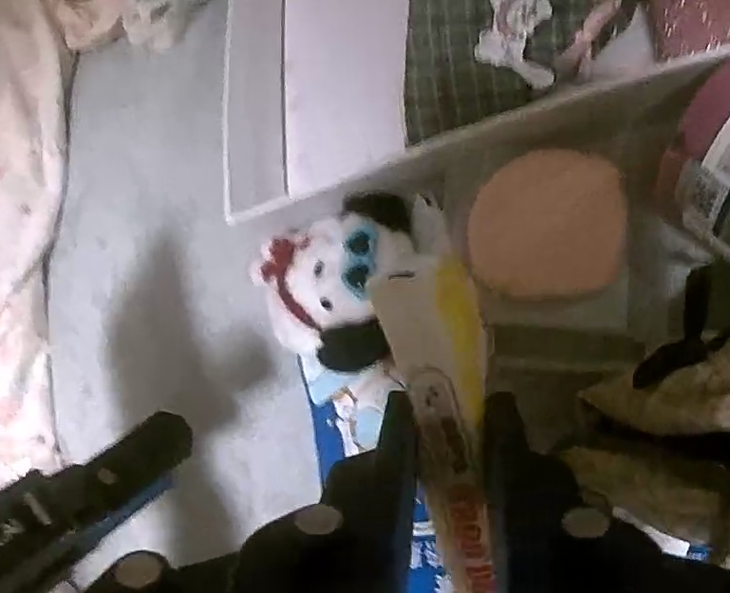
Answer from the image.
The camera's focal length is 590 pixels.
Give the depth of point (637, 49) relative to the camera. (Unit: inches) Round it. It's 7 inches away.
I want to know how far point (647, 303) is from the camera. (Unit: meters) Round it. Close to 0.16 meters.
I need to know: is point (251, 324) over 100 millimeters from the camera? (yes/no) Yes.
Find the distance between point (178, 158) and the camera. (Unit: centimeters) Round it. Estimated at 37 centimeters.
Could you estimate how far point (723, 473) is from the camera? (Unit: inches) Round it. It's 4 inches away.
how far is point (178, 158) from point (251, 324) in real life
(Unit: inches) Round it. My estimate is 6 inches.
